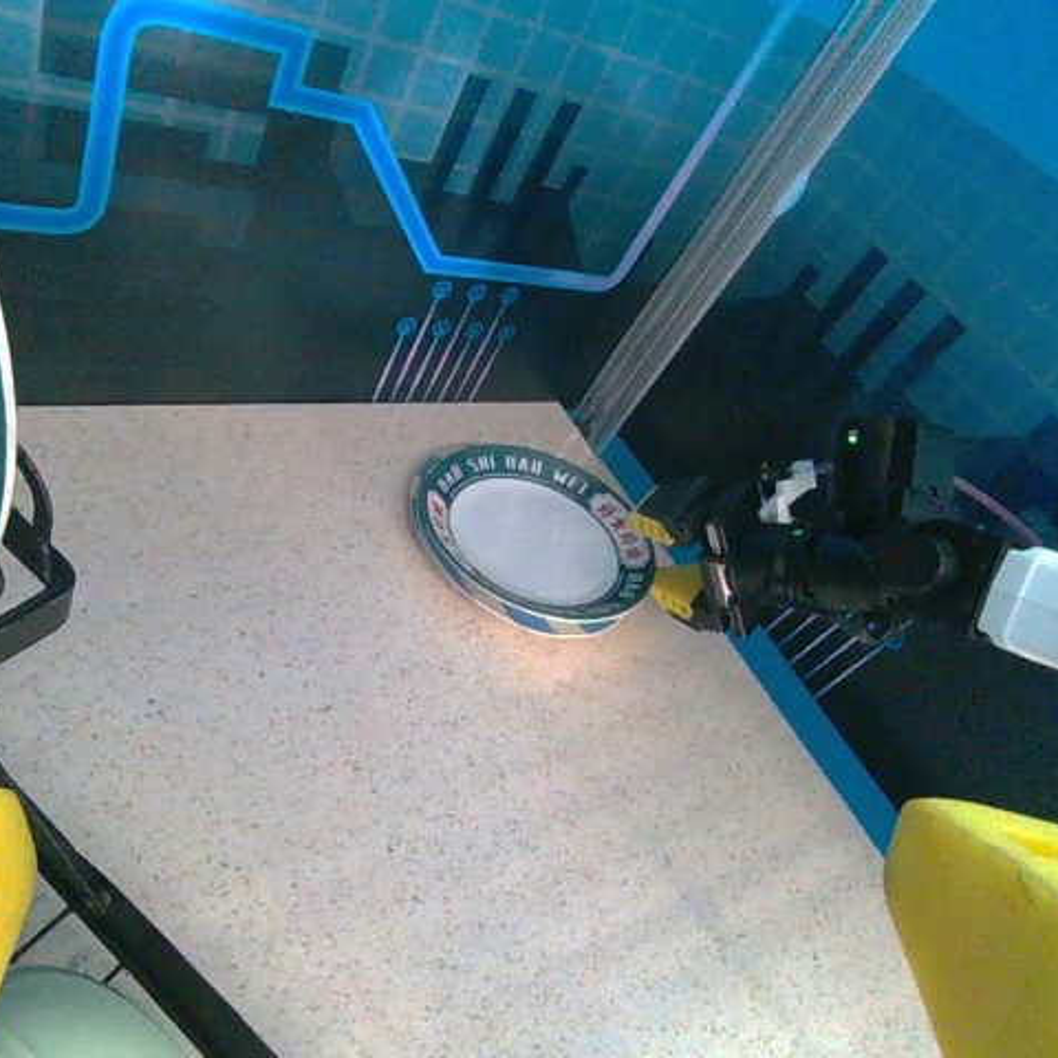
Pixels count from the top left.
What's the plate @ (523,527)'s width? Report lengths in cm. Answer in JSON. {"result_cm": 21.1}
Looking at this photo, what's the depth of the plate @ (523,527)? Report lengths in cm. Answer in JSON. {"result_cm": 74.2}
